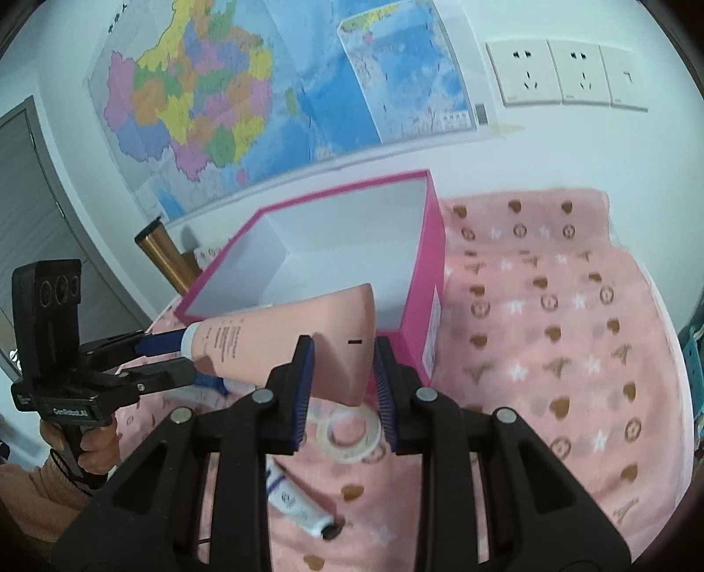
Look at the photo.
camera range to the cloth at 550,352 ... 18.6 centimeters
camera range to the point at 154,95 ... 38.4 centimeters
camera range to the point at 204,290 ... 34.4 centimeters
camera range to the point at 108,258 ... 107.8 centimeters
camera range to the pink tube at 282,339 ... 14.2 centimeters
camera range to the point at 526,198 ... 28.8 centimeters
